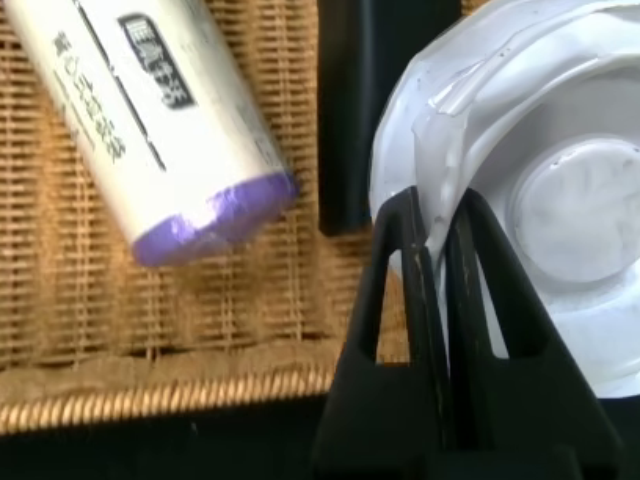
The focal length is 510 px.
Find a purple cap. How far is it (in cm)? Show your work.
Location: (215, 220)
Edges: (138, 263), (295, 184)
Apparent span = √((295 - 138)² + (263 - 184)²) = 176 px
Actual span ≈ 6.0 cm
Depth = focal length × actual span / apparent span = 510 × 6.0 / 176 = 17.4 cm
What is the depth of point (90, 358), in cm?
20.7
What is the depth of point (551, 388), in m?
0.07
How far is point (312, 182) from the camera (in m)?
0.23
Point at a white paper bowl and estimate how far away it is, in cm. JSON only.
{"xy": [632, 176], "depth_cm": 12.1}
